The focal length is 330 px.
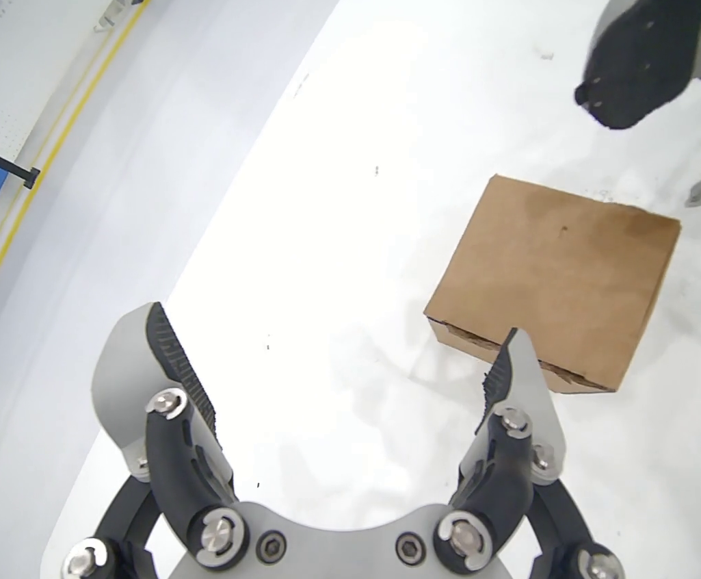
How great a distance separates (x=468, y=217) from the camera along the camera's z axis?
251mm

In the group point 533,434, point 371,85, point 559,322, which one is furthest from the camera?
point 371,85

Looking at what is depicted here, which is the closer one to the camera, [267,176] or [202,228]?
[267,176]

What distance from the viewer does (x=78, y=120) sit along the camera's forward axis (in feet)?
6.314

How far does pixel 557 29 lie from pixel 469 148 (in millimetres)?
125

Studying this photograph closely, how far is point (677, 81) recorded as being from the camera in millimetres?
114

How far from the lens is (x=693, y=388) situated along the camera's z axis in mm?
175

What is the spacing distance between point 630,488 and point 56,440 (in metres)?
1.823

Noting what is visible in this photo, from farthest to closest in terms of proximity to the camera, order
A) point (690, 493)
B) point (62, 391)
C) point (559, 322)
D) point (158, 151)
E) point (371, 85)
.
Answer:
point (158, 151) > point (62, 391) > point (371, 85) > point (690, 493) > point (559, 322)

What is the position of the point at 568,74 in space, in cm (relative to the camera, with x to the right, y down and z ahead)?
(16.6, -16.4, 25.7)

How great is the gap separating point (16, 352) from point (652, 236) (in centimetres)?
226.8

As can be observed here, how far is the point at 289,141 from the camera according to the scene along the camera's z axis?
1.095ft

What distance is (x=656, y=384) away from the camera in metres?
0.182

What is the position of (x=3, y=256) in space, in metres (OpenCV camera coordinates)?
(-2.070, -0.208, 1.792)

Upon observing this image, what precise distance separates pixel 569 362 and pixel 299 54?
1.659 m

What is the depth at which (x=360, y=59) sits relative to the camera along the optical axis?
334 millimetres

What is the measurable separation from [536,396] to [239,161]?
145.3cm

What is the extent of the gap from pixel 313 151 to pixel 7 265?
2402 millimetres

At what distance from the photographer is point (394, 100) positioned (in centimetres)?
30.5

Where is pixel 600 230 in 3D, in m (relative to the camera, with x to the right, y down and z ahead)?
(0.108, -0.026, 0.143)

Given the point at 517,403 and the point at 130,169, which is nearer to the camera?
the point at 517,403

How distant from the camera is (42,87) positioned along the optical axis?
1.885 m

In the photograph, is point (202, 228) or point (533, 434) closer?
point (533, 434)
